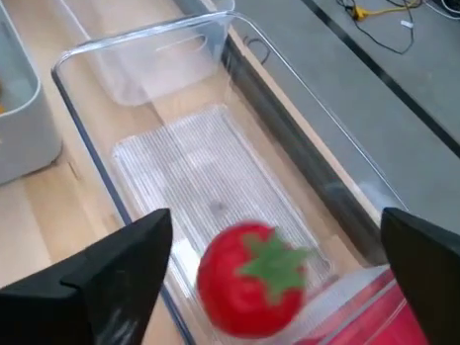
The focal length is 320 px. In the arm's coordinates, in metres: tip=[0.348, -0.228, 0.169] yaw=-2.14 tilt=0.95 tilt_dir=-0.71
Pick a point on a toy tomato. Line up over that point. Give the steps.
Toy tomato: pixel (248, 279)
Going straight down, the gripper lands at: (230, 291)
Error right in the image ≈ 0.011 m
Error up in the image ≈ 0.007 m
Image right, in the arm's axes = (cos(yaw), sin(yaw)) = (cos(-2.14), sin(-2.14)) = (-0.539, -0.842)
Image up, in the arm's axes = (-sin(yaw), cos(yaw)) = (0.842, -0.539)
Move = error right · image right + error up · image up = 0.011 · (-0.539, -0.842) + 0.007 · (0.842, -0.539) = (0.000, -0.013) m
Target = tip + move = (0.348, -0.228) + (0.000, -0.013) = (0.348, -0.241) m
Distance to move = √(0.000² + (-0.013)²) = 0.013 m
Lined up before moving (within 0.02 m)? 0.013 < 0.02, so yes
